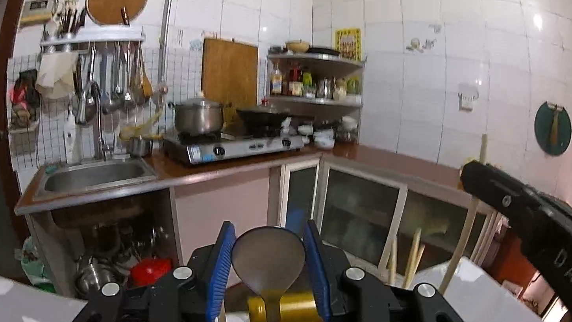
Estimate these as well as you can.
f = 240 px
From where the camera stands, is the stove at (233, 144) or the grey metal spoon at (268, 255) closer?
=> The grey metal spoon is nearer the lens.
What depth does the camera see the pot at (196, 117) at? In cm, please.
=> 107.6 cm or so.
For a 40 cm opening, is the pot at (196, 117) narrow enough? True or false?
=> true
